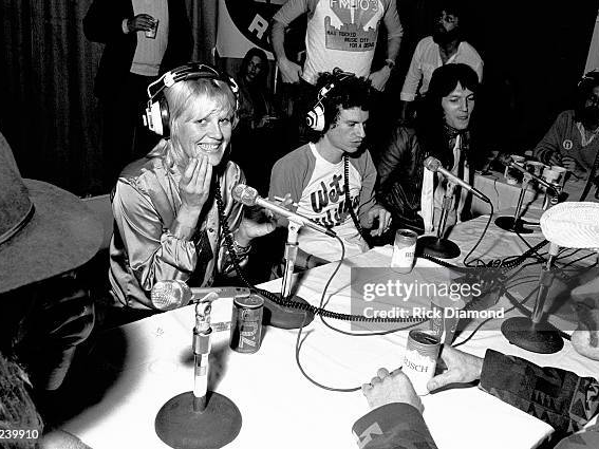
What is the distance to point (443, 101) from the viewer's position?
3.29 meters

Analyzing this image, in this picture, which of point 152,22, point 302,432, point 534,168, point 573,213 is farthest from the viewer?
point 152,22

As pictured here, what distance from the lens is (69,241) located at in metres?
0.80

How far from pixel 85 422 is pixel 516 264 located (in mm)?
1906

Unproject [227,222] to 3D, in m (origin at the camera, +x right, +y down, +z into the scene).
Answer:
(-0.33, -0.01, 2.26)

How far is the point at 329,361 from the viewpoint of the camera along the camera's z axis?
148cm

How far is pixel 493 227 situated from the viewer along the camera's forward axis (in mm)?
2857

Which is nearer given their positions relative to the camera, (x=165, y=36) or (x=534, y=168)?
(x=534, y=168)

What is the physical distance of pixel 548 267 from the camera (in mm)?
1801

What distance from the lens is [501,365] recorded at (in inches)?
57.4

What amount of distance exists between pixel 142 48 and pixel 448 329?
3.77 m

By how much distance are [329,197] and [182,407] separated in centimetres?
178

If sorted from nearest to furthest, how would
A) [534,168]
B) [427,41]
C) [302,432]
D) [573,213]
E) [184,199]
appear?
[302,432]
[573,213]
[184,199]
[534,168]
[427,41]

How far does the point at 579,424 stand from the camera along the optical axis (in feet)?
4.53

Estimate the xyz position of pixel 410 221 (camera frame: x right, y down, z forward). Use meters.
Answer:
(0.72, -0.02, 3.27)

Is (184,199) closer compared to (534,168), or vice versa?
(184,199)

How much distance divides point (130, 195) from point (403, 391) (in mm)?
1201

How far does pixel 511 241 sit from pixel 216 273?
62.1 inches

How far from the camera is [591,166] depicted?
425cm

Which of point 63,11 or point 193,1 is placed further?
point 193,1

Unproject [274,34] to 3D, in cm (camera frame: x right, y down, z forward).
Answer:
(-21, -158, 415)

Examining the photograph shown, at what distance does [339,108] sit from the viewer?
2747 mm

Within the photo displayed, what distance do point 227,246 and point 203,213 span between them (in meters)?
0.18
